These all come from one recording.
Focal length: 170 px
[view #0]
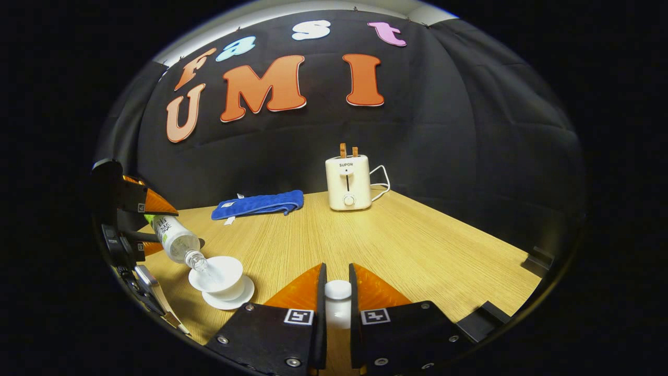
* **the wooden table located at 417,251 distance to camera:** 24.2 cm.
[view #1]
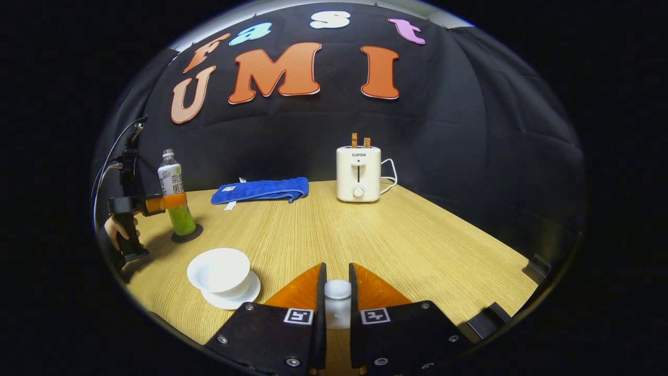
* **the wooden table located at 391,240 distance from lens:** 27.3 cm.
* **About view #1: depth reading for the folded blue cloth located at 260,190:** 51.4 cm.
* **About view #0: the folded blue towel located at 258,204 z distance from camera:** 53.2 cm.
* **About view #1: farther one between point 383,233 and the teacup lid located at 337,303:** Point 383,233.
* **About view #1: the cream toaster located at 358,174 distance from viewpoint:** 43.4 cm.
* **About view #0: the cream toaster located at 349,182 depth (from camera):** 45.2 cm.
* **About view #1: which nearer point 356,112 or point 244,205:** Point 244,205.
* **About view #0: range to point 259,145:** 60.3 cm.
